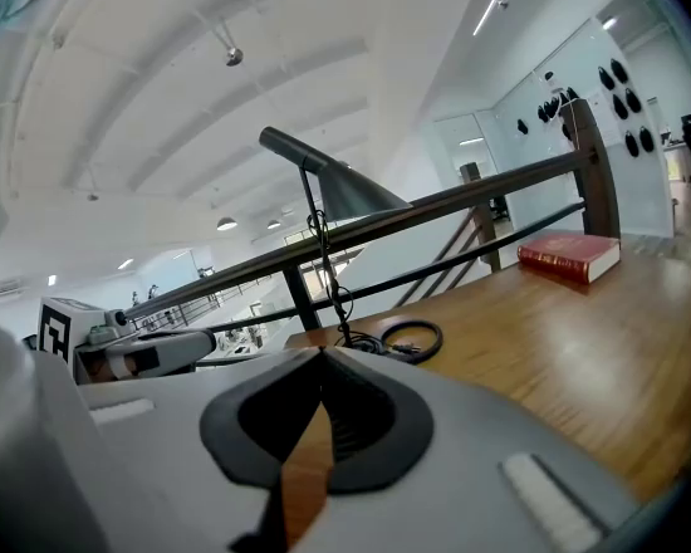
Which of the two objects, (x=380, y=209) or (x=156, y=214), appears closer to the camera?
(x=380, y=209)

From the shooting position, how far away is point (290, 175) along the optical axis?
5.58m

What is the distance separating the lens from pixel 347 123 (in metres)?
4.06

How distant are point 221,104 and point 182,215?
12.011 feet

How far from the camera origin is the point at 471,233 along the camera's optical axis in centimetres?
200.7

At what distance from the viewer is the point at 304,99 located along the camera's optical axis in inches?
108.34

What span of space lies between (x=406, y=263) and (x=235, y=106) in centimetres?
383.1

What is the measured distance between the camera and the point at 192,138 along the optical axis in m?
2.39

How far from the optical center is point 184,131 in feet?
6.92

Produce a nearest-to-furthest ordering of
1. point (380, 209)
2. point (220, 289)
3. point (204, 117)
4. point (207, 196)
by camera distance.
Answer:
point (380, 209) < point (220, 289) < point (204, 117) < point (207, 196)

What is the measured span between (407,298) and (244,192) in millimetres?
5813

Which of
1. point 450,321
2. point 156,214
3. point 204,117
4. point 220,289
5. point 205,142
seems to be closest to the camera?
point 450,321

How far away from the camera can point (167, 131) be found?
1.87 meters

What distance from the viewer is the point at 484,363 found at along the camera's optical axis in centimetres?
28.9

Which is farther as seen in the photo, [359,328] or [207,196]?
[207,196]

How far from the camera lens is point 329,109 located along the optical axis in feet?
10.96

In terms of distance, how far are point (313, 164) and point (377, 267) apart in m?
1.93

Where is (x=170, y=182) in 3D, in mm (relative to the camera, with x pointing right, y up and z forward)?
(-4314, 2239, 3181)

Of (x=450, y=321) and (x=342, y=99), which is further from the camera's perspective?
(x=342, y=99)

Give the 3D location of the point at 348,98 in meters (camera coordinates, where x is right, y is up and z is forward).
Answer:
(0.190, 3.850, 3.137)

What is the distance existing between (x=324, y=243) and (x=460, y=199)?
0.48m

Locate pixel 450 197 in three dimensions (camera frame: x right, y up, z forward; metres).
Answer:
(0.334, 0.236, 0.535)

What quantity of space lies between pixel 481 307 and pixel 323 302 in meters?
0.48
